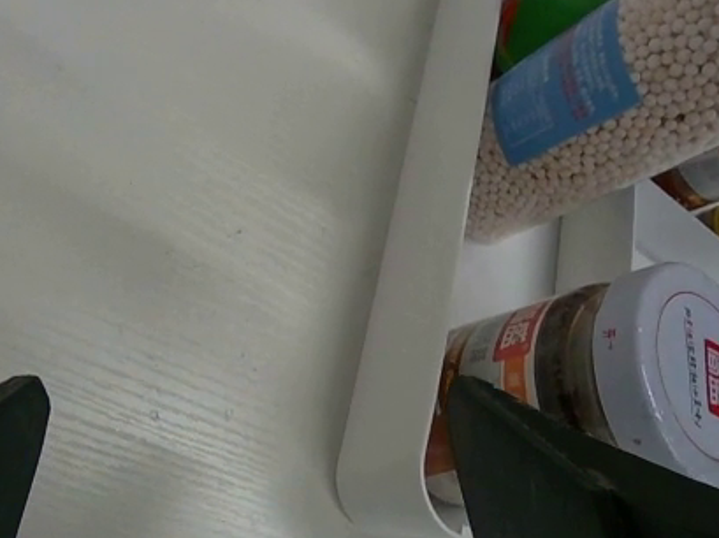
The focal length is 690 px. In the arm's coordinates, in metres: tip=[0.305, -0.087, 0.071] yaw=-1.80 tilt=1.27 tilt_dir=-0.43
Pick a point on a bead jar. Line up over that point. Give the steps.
Bead jar: pixel (647, 78)
Spot straight below the gripper: (141, 430)
Gap right in the picture ≈ 0.112 m
Gap up in the picture ≈ 0.098 m
Picture right, in the arm's axes = (cos(yaw), sin(yaw)) = (cos(-1.80), sin(-1.80)) = (-0.227, -0.974)
Picture up, in the arm's axes = (-sin(yaw), cos(yaw)) = (0.974, -0.227)
Move = gap right × picture right + gap up × picture up = 0.112 × (-0.227, -0.974) + 0.098 × (0.974, -0.227) = (0.070, -0.131) m
Target = tip + move = (0.305, -0.087) + (0.070, -0.131) = (0.375, -0.218) m
Distance to move = √(0.070² + (-0.131)²) = 0.149 m
Lined up before the move (within 0.02 m)? 0.149 ≥ 0.02, so no
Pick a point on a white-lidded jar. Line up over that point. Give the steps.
White-lidded jar: pixel (665, 368)
Spot straight below the gripper: (141, 430)
Gap right in the picture ≈ 0.095 m
Gap up in the picture ≈ 0.008 m
Picture right, in the arm's axes = (cos(yaw), sin(yaw)) = (cos(-1.80), sin(-1.80)) = (-0.227, -0.974)
Picture up, in the arm's axes = (-sin(yaw), cos(yaw)) = (0.974, -0.227)
Move = gap right × picture right + gap up × picture up = 0.095 × (-0.227, -0.974) + 0.008 × (0.974, -0.227) = (-0.014, -0.094) m
Target = tip + move = (0.305, -0.087) + (-0.014, -0.094) = (0.291, -0.181) m
Distance to move = √((-0.014)² + (-0.094)²) = 0.095 m
Lined up before the move (within 0.02 m)? 0.095 ≥ 0.02, so no
